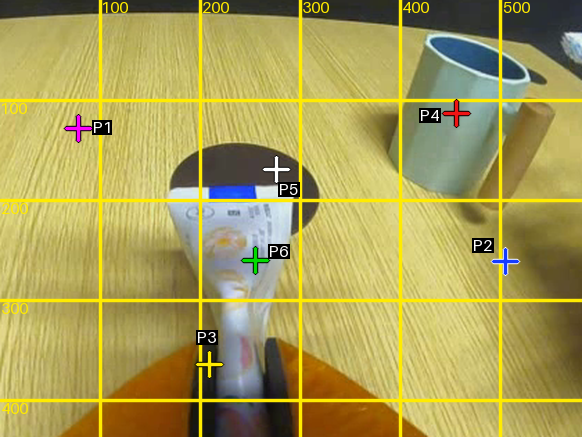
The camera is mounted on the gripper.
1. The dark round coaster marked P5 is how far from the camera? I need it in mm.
About 277 millimetres
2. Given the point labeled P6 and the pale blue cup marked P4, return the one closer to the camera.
The point labeled P6
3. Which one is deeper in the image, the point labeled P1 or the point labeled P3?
The point labeled P1
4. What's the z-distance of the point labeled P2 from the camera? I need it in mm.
About 249 millimetres
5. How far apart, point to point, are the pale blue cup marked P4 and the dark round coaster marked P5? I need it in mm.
About 118 millimetres
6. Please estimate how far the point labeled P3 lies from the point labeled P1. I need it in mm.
About 229 millimetres
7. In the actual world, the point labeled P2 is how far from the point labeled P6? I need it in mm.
About 177 millimetres
